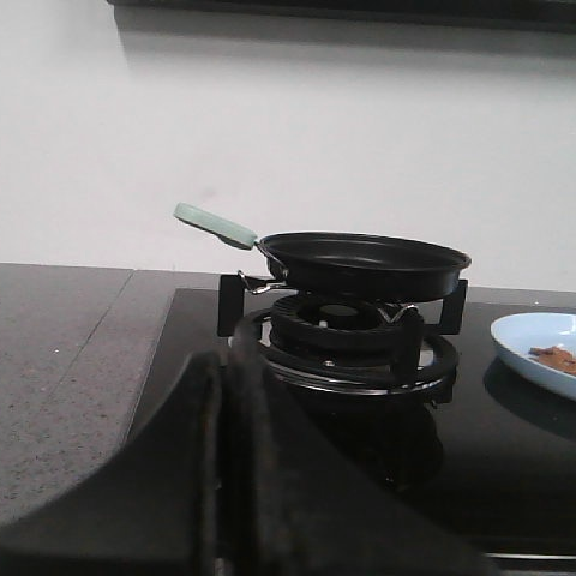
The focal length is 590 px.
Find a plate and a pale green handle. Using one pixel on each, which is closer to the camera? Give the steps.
Plate: at (517, 333), depth ≈ 52.8 cm
Pale green handle: at (235, 234), depth ≈ 42.7 cm
Comparison: 42.7 < 52.8
Closer to the camera: pale green handle
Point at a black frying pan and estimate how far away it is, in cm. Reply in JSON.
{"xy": [329, 275], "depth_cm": 40.7}
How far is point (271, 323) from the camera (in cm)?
48.1
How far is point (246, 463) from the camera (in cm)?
8.8
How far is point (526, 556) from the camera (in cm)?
26.0
